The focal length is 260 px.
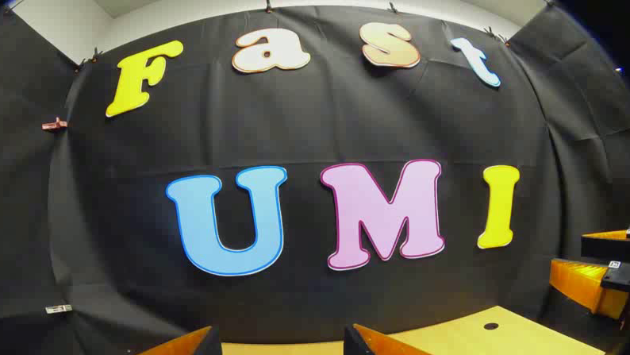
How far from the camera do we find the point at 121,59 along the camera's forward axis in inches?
27.16

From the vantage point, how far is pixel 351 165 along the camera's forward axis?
682 millimetres

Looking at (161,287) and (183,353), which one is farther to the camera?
(161,287)

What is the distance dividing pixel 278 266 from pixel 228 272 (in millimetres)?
141

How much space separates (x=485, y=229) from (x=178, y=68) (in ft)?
3.89

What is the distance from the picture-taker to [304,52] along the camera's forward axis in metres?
0.77

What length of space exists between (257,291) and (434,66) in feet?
3.37

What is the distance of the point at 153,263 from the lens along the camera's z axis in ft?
1.96

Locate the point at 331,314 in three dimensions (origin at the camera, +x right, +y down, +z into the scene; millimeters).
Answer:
(62, 458, 653)

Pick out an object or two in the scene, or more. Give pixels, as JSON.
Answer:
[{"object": "table", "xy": [520, 348]}]

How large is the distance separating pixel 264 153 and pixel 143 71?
0.60 metres

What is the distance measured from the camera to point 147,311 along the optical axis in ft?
1.93

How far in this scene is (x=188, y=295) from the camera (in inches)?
24.15

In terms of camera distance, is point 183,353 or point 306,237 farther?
point 306,237

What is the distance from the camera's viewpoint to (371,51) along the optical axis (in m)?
0.77

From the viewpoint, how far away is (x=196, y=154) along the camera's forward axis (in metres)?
0.65

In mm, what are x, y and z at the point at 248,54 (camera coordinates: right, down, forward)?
(-201, -480, 746)
